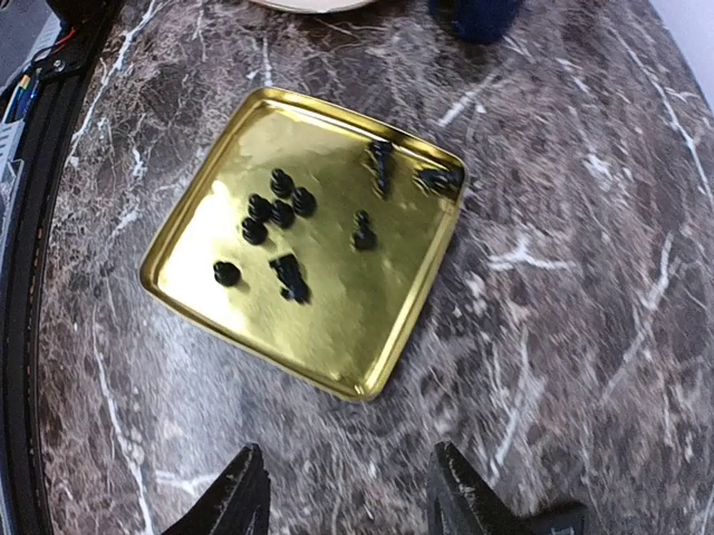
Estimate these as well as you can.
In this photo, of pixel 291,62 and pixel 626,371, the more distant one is pixel 291,62.
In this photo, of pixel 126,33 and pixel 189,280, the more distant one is pixel 126,33.
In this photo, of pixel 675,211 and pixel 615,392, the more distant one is pixel 675,211.
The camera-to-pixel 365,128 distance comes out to 10 inches.
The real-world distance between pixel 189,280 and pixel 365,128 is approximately 6 inches.
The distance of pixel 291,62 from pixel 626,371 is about 14 inches.
